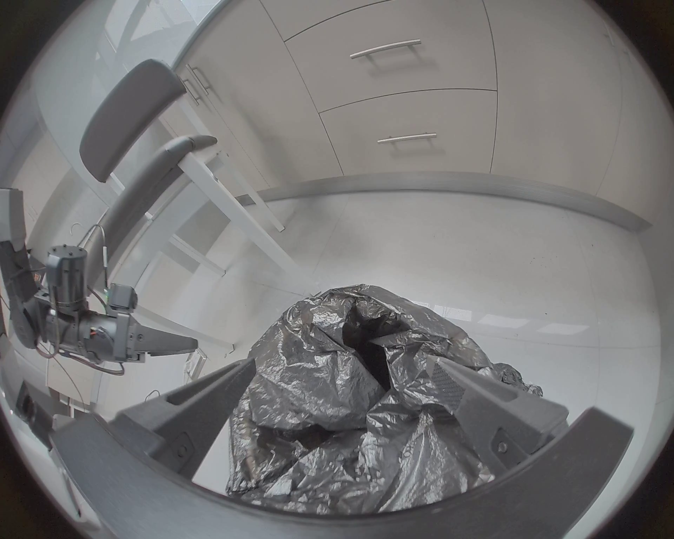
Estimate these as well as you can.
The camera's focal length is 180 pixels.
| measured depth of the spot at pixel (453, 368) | 0.069 m |
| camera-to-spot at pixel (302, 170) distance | 0.619 m |
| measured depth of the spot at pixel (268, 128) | 0.492 m |
